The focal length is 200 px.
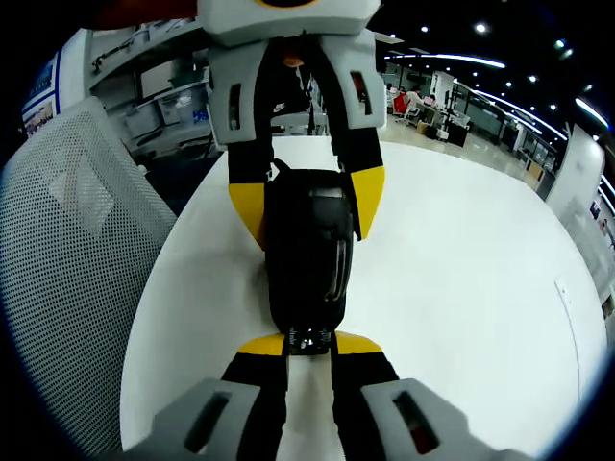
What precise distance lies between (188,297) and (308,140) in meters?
0.379

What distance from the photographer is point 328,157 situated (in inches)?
13.18

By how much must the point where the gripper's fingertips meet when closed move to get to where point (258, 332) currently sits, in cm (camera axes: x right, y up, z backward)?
(-4.0, -0.4, 0.0)

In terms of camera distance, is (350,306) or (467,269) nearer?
(350,306)

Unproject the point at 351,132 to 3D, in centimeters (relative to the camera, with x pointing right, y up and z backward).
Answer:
(2.2, 5.8, -9.9)

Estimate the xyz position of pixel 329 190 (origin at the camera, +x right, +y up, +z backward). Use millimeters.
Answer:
(8, 23, -97)

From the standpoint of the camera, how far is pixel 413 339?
123 mm

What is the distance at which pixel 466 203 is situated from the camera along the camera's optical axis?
268 mm

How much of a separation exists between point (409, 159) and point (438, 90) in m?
5.539

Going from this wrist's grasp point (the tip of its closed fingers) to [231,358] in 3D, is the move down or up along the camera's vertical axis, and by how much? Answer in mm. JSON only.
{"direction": "down", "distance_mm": 19}

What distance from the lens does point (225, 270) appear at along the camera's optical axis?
6.33 inches

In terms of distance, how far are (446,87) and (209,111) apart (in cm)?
592.0

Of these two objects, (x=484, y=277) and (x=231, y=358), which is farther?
(x=484, y=277)

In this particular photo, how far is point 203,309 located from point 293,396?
9.1 cm

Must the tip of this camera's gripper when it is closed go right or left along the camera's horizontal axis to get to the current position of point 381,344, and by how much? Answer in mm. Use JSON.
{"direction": "right", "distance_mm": 44}

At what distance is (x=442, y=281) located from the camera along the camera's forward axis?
0.159 metres

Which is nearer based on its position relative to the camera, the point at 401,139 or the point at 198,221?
the point at 198,221

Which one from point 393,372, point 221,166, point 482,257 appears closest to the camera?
point 393,372

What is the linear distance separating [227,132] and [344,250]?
0.285ft

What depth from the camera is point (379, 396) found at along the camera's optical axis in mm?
48

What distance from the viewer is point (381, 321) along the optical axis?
134 mm

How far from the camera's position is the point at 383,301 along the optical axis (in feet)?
0.480

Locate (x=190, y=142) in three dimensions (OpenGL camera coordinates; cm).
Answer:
(-94.9, 74.5, -126.2)

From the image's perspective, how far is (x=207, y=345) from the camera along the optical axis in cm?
11.4

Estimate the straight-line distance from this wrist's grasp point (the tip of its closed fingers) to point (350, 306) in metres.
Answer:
0.032

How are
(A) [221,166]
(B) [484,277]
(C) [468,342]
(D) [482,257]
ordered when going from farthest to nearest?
(A) [221,166] > (D) [482,257] > (B) [484,277] > (C) [468,342]

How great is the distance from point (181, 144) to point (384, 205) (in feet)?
5.483
